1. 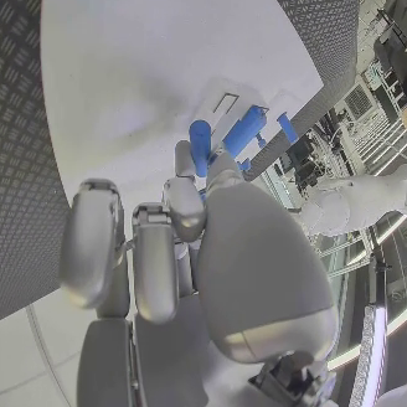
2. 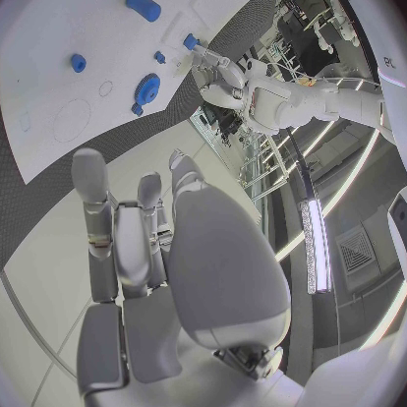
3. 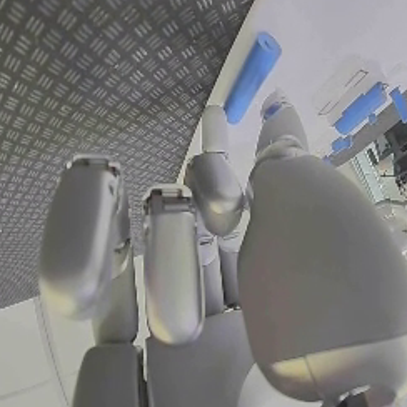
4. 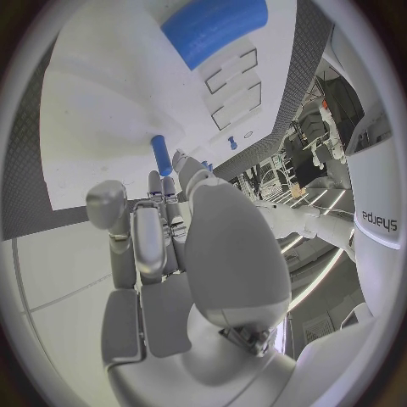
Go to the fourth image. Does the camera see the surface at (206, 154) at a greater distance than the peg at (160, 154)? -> yep
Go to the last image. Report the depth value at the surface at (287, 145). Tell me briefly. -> Looks like 1437 mm.
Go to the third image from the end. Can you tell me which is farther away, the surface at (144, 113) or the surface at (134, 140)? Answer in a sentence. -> The surface at (134, 140), it's more distant.
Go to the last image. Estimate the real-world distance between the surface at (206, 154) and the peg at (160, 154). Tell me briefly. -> Straight line: 144 mm.
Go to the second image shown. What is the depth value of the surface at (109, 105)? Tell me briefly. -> Estimated at 171 mm.
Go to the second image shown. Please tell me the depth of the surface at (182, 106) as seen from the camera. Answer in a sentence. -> I'd say 517 mm.
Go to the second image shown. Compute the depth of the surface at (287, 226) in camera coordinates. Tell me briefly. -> 1988 mm from the camera.
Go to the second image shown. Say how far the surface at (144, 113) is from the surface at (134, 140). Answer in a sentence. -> I get 114 mm.
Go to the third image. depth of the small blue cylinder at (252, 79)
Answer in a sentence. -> Its depth is about 114 mm.
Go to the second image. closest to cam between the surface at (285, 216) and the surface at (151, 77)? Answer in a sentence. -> It's the surface at (151, 77).
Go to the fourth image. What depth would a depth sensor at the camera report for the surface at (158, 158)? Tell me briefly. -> Close to 120 mm.
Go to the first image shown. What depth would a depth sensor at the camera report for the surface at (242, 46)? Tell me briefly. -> Looks like 101 mm.
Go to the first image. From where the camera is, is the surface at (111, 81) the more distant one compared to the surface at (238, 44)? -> nope
